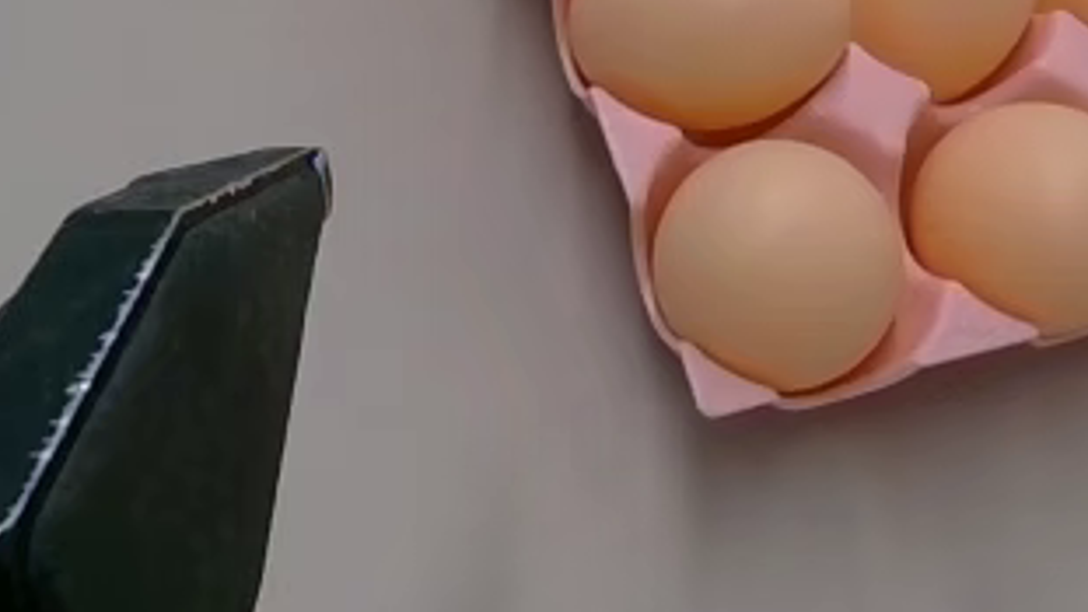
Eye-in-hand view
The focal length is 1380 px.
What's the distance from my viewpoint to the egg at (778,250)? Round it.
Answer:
I'd say 0.20 meters.
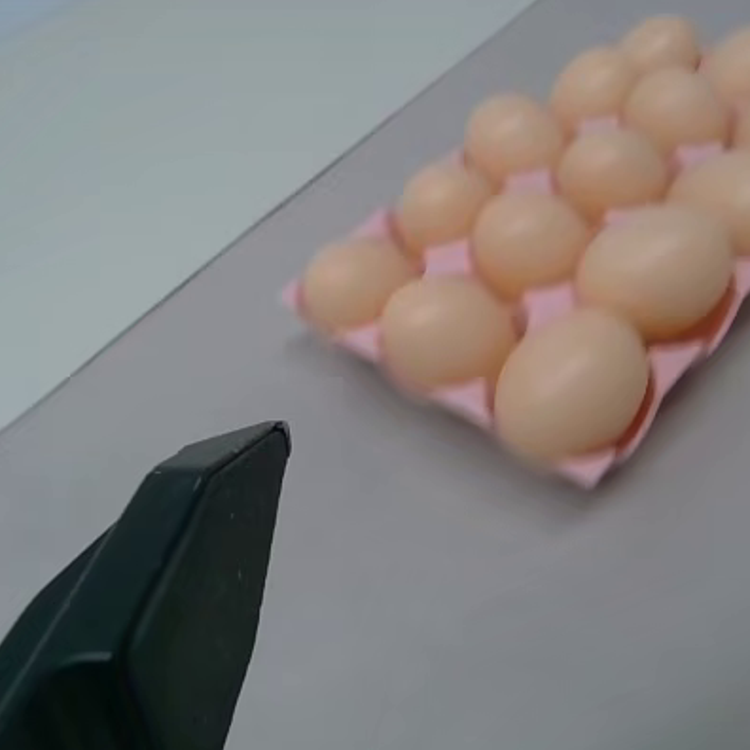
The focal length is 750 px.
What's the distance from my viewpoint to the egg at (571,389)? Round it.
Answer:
I'd say 0.20 meters.
